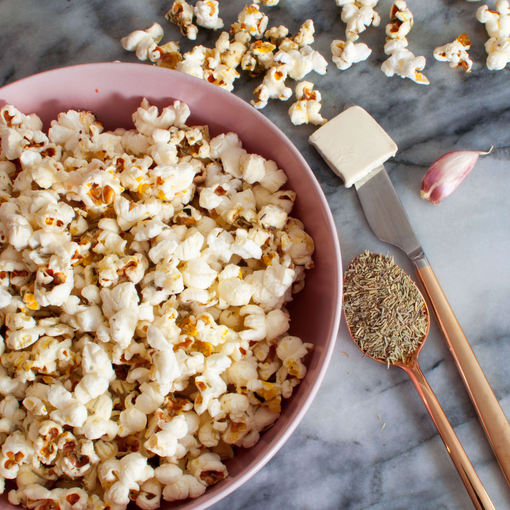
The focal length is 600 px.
The dried rosemary at (383, 308) width? (Unit: centimetres)
3.6 centimetres
How far would I have to move to get from the knife blade at (387, 213) to the dried rosemary at (383, 308) in a straight line? (Unit: centimetres)
4.6 centimetres
Could you tell me how long the dried rosemary at (383, 308) is in the real world? (Unit: centimetres)
5.4 centimetres
i need the depth for the pat of butter
(Unit: centimetres)
28.2 centimetres
Does a 0.8 centimetres opening suffice to grasp the knife blade at (387, 213) across its width?
no
How far is the knife blade at (387, 213) from me, looking through this camera? (Unit: centimetres)
28.5 centimetres
Edge to edge, how wide is the pat of butter? (Unit: centimetres)
3.8 centimetres
Compared to 4 centimetres, is the garlic clove wider?
no
